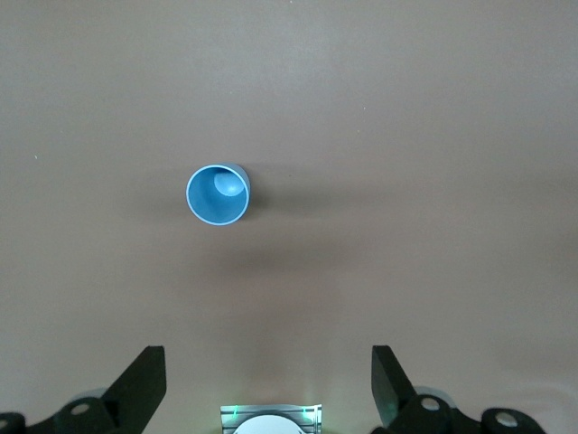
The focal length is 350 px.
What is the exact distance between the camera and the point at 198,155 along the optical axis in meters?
0.529

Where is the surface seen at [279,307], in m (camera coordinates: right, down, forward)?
(-0.022, 0.153, 0.619)

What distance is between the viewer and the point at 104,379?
26.13 inches

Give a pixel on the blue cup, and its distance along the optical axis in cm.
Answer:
(217, 196), 53.1 cm

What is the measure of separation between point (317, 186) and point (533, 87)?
34.5cm

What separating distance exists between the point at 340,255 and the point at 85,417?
50.8 centimetres

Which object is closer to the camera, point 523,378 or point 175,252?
point 175,252

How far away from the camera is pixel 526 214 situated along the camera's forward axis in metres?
0.571

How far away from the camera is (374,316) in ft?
2.063

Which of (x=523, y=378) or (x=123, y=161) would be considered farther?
(x=523, y=378)

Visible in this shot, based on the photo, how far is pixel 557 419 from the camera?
723mm

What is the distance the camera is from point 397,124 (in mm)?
520

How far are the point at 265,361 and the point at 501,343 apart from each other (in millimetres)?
448

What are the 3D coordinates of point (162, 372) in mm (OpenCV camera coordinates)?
(-55, 64, 147)

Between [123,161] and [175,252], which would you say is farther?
[175,252]

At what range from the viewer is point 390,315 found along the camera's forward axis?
62.9 centimetres

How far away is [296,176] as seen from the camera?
543mm

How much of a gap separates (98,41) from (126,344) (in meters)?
0.502
